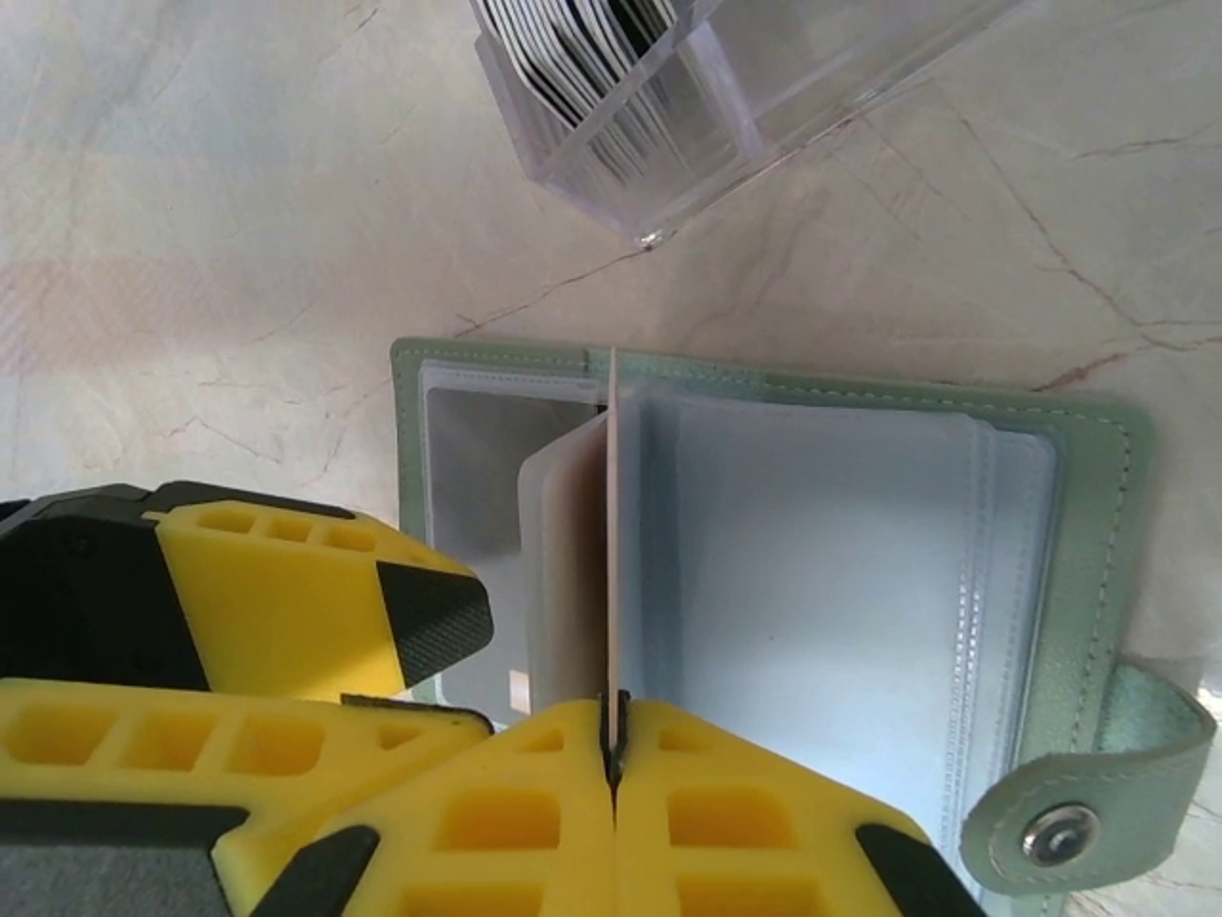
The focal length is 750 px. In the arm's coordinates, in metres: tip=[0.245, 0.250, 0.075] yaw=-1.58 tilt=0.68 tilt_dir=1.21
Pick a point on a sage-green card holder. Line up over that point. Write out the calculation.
Sage-green card holder: at (881, 572)
Going straight down, the gripper lands at: (813, 581)
Offset right in the image ≈ 0.012 m
Offset up in the image ≈ 0.004 m
Image right, in the arm's axes = (cos(yaw), sin(yaw)) = (cos(-1.58), sin(-1.58)) = (-0.009, -1.000)
Image up, in the arm's axes = (-sin(yaw), cos(yaw)) = (1.000, -0.009)
Move = offset right × image right + offset up × image up = 0.012 × (-0.009, -1.000) + 0.004 × (1.000, -0.009) = (0.004, -0.012) m
Goal = tip + move = (0.245, 0.250) + (0.004, -0.012) = (0.249, 0.238) m
Length of the move = √(0.004² + (-0.012)²) = 0.013 m
Lined up to begin with (within 0.02 m)? 0.013 < 0.02, so yes
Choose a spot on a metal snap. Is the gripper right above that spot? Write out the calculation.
Metal snap: at (1062, 831)
Going straight down, the gripper lands at: (813, 581)
Offset right in the image ≈ 0.046 m
Offset up in the image ≈ -0.010 m
Image right, in the arm's axes = (cos(yaw), sin(yaw)) = (cos(-1.58), sin(-1.58)) = (-0.009, -1.000)
Image up, in the arm's axes = (-sin(yaw), cos(yaw)) = (1.000, -0.009)
Move = offset right × image right + offset up × image up = 0.046 × (-0.009, -1.000) + (-0.010) × (1.000, -0.009) = (-0.010, -0.046) m
Goal = tip + move = (0.245, 0.250) + (-0.010, -0.046) = (0.235, 0.204) m
Length of the move = √((-0.010)² + (-0.046)²) = 0.047 m
Lined up (within 0.02 m)? 0.047 ≥ 0.02, so no
